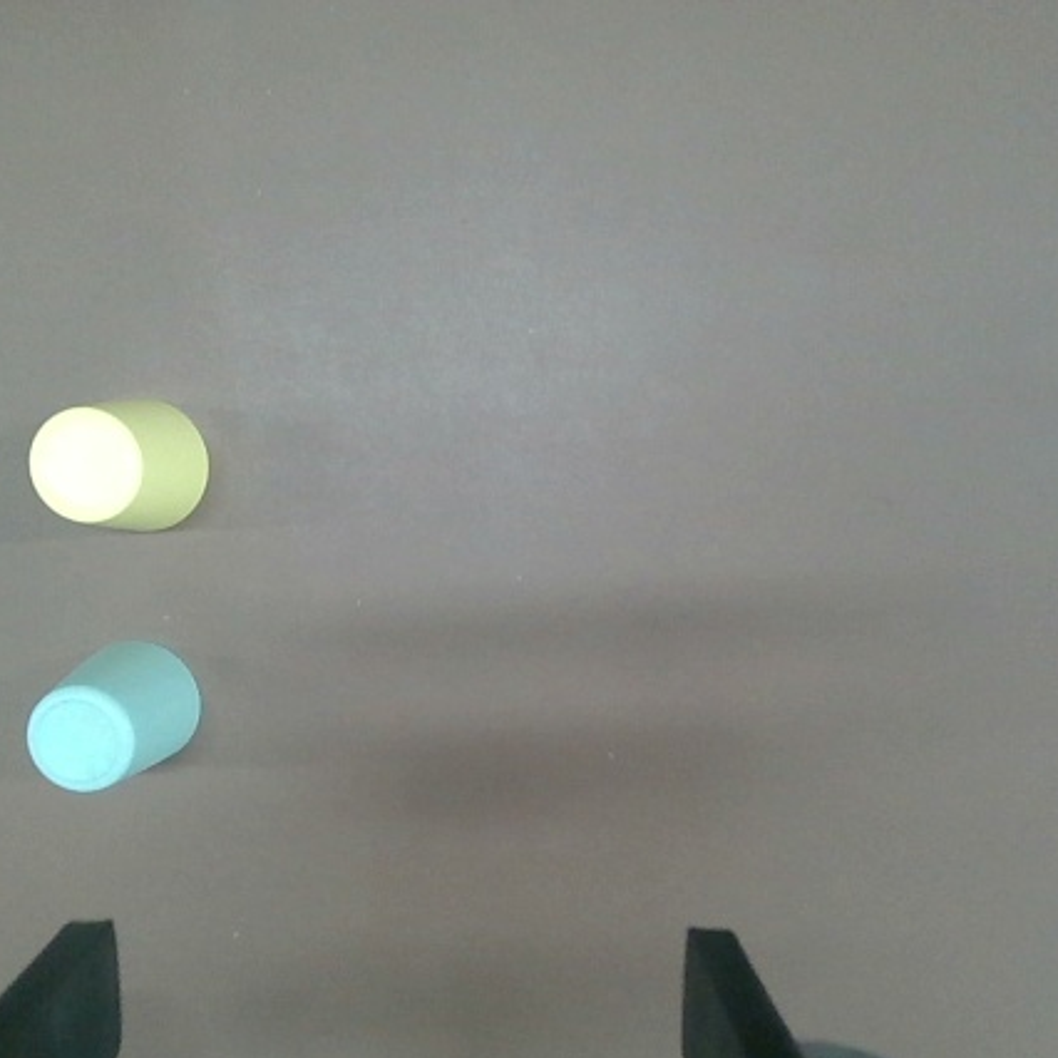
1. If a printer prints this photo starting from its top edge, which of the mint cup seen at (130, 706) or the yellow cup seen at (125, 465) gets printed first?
the yellow cup
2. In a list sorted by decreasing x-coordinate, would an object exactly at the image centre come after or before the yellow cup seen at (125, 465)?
before
